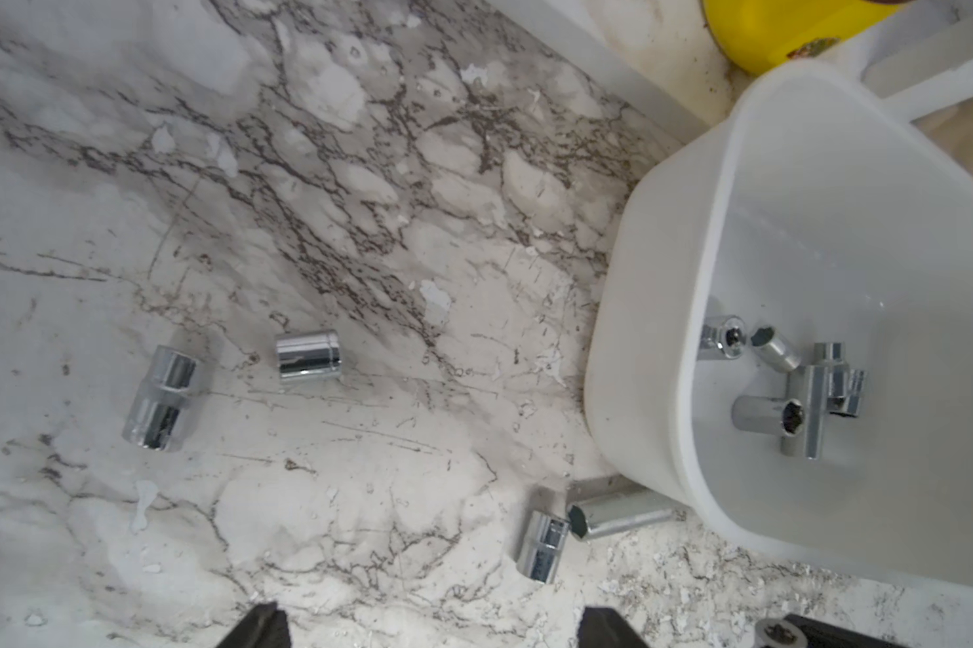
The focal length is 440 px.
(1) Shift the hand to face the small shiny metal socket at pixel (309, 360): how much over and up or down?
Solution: left by 4.1 cm, then up by 2.5 cm
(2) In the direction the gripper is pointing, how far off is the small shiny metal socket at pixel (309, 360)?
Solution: around 7.3 cm
